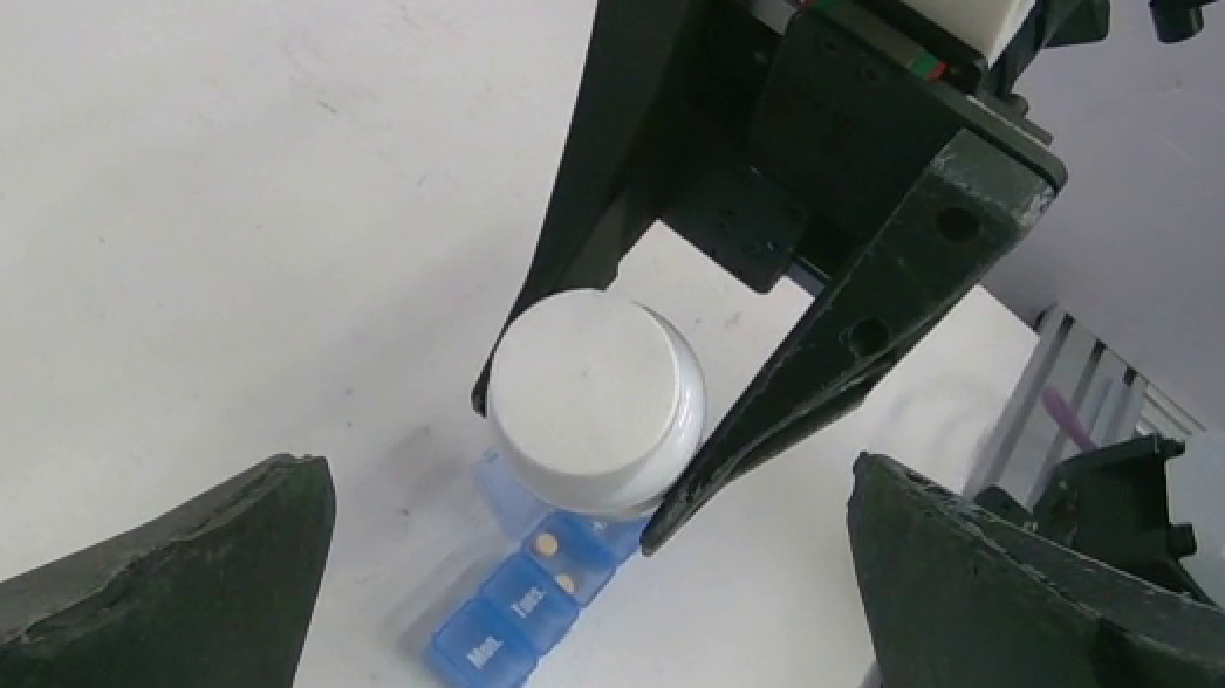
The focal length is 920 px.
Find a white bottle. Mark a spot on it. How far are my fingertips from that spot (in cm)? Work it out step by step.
Where the fingertips would meet: at (584, 474), depth ≈ 14.9 cm
White bottle: at (596, 377), depth ≈ 18.6 cm
Forward = object depth - fingertip depth = 18.6 - 14.9 = 3.7 cm
Right of the fingertips ≈ 0.2 cm
Down from the fingertips ≈ -1.5 cm
Total distance = √(forward² + right² + down²) = √(3.7² + 0.2² + (-1.5)²) = 4.0 cm
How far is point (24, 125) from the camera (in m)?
0.43
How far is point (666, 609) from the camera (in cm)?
42.6
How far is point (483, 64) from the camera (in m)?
0.58
